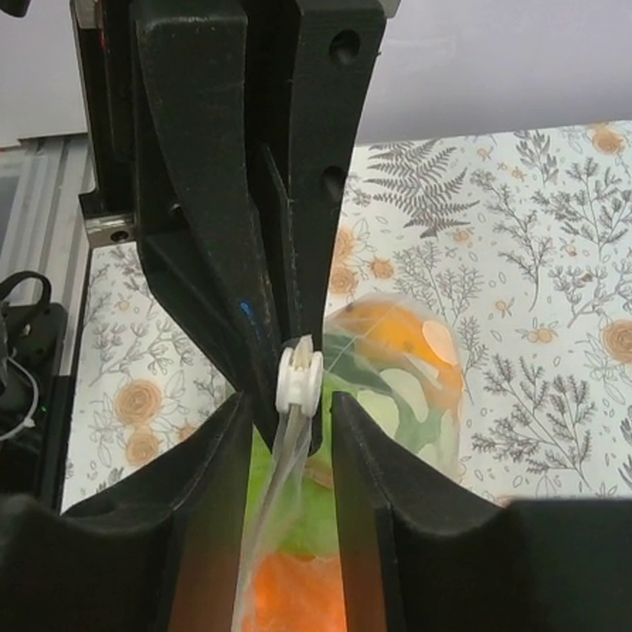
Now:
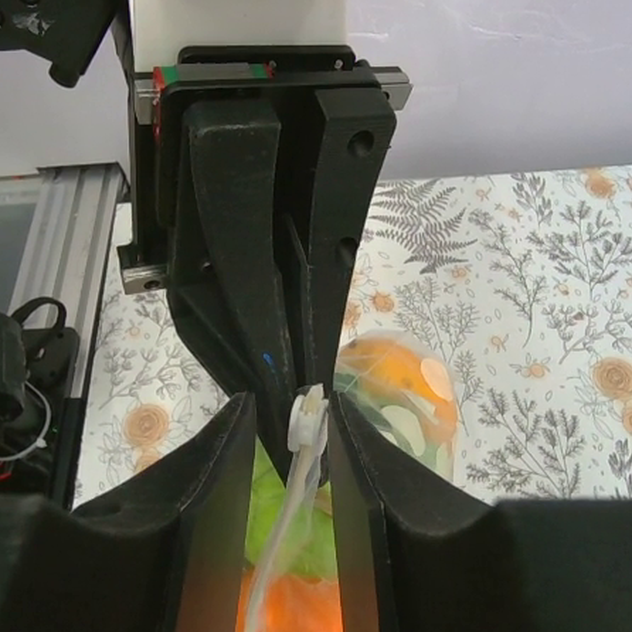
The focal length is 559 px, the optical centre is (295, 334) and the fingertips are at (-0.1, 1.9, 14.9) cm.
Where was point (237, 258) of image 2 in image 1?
[204, 189]
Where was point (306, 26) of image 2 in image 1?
out of view
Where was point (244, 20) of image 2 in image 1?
out of view
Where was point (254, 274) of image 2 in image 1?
[226, 208]
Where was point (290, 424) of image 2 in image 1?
[278, 384]
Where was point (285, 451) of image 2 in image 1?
[272, 414]
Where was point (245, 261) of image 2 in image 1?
[214, 193]
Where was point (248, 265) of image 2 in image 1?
[218, 198]
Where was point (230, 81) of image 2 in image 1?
out of view
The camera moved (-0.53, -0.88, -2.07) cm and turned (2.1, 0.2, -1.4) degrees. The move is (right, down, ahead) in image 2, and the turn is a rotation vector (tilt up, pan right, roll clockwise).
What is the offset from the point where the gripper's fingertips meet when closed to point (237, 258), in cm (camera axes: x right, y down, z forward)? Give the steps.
In image 1: (204, 189)
Lens distortion: small
Without the rotation = (204, 189) rotated by (-2.1, -0.2, 1.4) degrees = (206, 208)
Shift in y = 208 − 258 = -50 px
Pixels from centre = 208 − 334 = -126 px
Depth = (focal length × move down − pixels from centre × move ahead) / shift = (559 × (-0.88) − (-126) × (-2.07)) / (-50) = (-491.92 − 260.82) / (-50) = -752.74 / (-50) = 15.1 cm
Right of the camera = (x − centre x) × depth / focal length = (237 − 295) × 15.1 / 559 = -1.6 cm
Down from the camera = (y − centre y) × depth / focal length = (258 − 334) × 15.1 / 559 = -2.1 cm
From the fingertips = (right, down, depth) − fingertips = (-1.6, -2.1, 15.1) − (-0.1, 1.9, 14.9) = (-1.5, -4.0, 0.2) cm
Is that point where the fingertips would close? no
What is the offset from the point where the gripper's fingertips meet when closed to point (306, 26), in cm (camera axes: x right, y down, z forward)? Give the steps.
In image 1: out of view, so can't triangulate
Depth by eye ≈ 14.4 cm
Right of the camera = (x − centre x) × depth / focal length = (306 − 295) × 14.4 / 559 = 0.3 cm
Down from the camera = (y − centre y) × depth / focal length = (26 − 334) × 14.4 / 559 = -7.9 cm
From the fingertips = (right, down, depth) − fingertips = (0.3, -7.9, 14.4) − (-0.1, 1.9, 14.9) = (0.4, -9.8, -0.5) cm
Is that point where the fingertips would close? no
